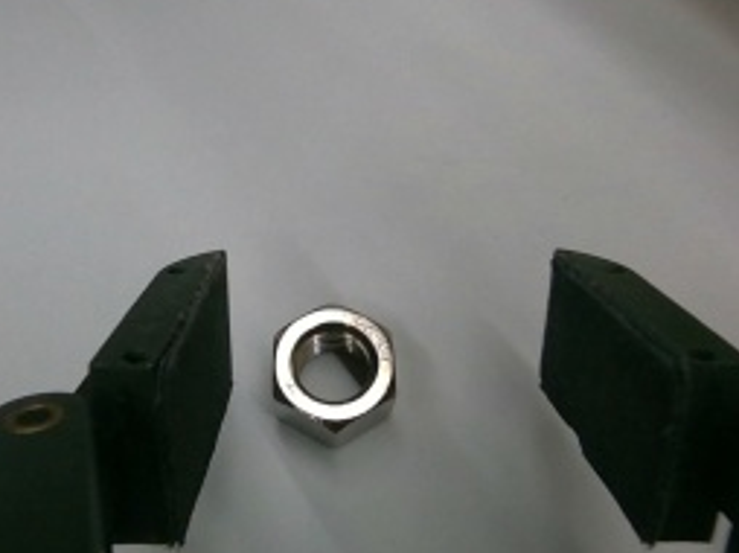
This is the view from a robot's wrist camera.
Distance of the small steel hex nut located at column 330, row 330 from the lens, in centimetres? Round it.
12 cm
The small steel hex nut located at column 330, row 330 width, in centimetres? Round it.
2 cm
